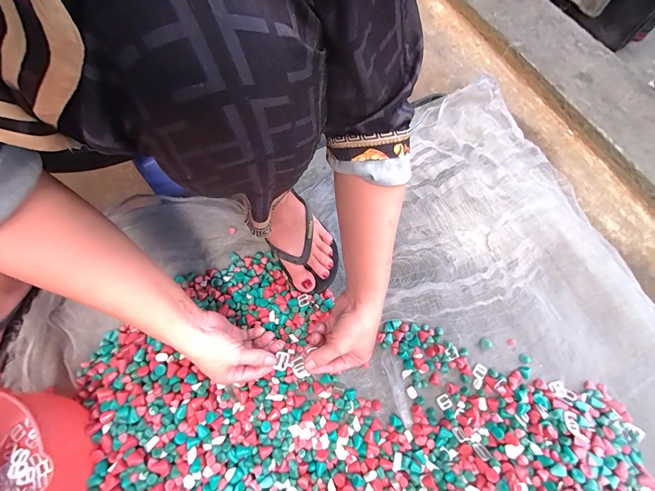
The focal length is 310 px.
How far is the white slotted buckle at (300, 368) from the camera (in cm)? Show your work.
Edges: (295, 358), (303, 378)
Actual size ≈ 2.7 cm
Apparent size = √((303 - 295)² + (378 - 358)²) = 22 px
Distance from the camera = focal length · actual size / apparent size = 310 · 2.7 / 22 = 38.0 cm
